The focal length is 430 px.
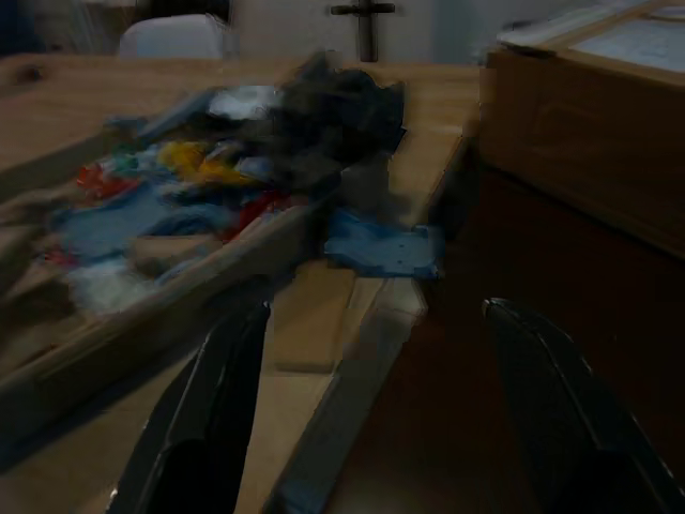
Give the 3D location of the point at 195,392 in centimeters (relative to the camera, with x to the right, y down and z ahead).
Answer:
(-2.4, 2.4, 7.1)

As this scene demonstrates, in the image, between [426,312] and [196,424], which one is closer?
[196,424]

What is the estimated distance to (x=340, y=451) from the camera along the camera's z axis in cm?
20.7

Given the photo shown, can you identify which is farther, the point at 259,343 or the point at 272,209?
the point at 272,209

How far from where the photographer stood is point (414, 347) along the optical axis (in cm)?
25.8

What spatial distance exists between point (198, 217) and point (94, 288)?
87 mm

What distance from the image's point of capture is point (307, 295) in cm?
27.6

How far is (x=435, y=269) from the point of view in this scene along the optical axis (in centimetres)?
29.1

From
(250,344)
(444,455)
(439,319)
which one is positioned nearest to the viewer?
(250,344)

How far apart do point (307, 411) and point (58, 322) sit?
7.05 inches

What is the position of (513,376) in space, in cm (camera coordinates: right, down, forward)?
(3.7, 2.7, 9.3)

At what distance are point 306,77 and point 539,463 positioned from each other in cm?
28.2

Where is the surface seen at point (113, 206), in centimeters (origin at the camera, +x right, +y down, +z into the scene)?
(-17.5, -3.3, 33.2)

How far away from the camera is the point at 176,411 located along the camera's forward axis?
68mm

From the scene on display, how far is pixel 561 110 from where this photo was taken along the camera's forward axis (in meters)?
0.339

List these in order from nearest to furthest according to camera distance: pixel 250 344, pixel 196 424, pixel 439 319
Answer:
pixel 196 424 → pixel 250 344 → pixel 439 319

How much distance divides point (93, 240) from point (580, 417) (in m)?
0.326

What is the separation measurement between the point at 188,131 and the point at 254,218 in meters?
0.158

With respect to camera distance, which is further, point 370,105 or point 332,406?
point 370,105

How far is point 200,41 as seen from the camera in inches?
39.95

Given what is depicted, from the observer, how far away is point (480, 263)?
317 mm

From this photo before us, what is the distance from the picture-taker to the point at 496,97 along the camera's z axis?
383 millimetres

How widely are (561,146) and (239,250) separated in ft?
0.877
